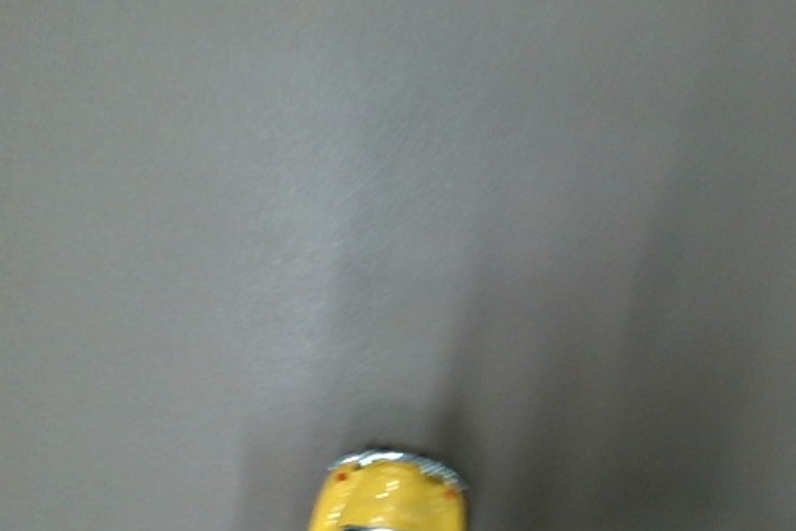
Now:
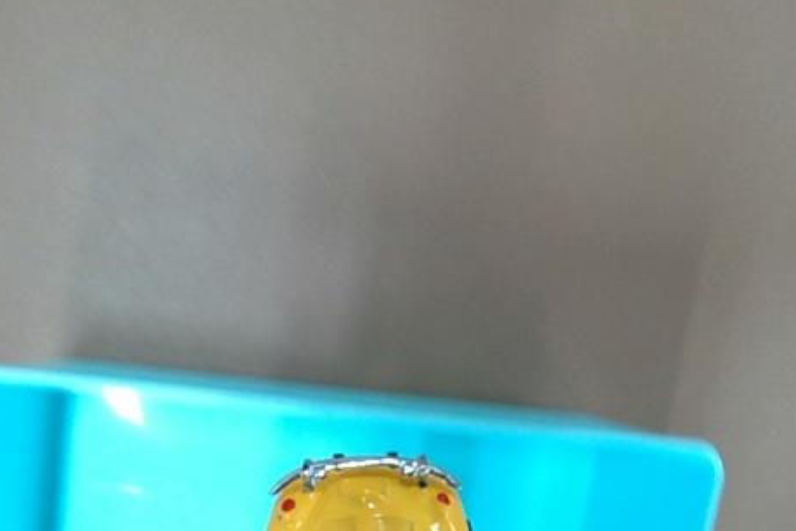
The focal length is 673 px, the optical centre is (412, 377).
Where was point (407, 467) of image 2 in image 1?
moved
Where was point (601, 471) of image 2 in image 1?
out of view
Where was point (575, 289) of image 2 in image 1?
out of view
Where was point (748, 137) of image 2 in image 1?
out of view
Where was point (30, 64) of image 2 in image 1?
[278, 470]
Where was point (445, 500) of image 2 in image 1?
moved
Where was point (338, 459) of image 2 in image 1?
moved
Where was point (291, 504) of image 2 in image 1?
moved
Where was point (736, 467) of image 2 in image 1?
out of view
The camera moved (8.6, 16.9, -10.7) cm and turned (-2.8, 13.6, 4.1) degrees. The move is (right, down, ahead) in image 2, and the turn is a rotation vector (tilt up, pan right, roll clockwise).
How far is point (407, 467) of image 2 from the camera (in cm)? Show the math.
Match in image 1: it moved, so can't triangulate
Depth by eye ≈ 14.8 cm
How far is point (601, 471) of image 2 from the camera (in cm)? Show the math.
Match in image 1: out of view, so can't triangulate
Depth by eye ≈ 38.6 cm
